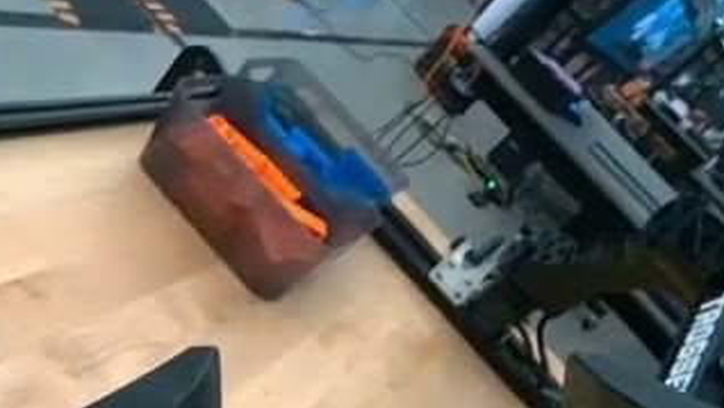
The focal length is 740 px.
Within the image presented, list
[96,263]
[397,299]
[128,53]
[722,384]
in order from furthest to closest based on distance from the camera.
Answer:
[128,53] > [397,299] > [96,263] > [722,384]

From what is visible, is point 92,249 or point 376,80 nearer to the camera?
point 92,249

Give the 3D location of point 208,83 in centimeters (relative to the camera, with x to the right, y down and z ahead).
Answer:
(-14.0, -10.9, 67.6)

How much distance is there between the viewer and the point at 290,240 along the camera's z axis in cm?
61.4

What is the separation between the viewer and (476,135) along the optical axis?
4.33 meters

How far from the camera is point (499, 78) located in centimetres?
134.2

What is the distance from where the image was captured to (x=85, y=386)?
1.431ft

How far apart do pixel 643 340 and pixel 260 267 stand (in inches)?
34.25

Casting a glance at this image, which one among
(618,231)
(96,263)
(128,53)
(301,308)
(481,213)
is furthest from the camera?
(481,213)

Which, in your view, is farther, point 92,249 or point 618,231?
point 618,231

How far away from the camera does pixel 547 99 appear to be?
1.37m

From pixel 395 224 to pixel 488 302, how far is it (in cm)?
14.3

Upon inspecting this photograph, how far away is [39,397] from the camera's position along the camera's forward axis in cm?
40.9

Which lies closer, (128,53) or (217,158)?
(217,158)

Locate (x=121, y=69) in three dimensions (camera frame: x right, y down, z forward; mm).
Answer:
(-783, -434, 2403)

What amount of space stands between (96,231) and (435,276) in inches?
16.74

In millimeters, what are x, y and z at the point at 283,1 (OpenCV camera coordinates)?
(-431, -1091, 4084)

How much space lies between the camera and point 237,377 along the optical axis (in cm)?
53.6

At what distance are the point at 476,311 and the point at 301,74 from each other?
336 mm

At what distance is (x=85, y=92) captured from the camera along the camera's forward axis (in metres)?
2.16

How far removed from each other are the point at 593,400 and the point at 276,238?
52.8 centimetres

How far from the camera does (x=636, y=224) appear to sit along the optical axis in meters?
1.24

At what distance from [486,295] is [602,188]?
51.9 cm
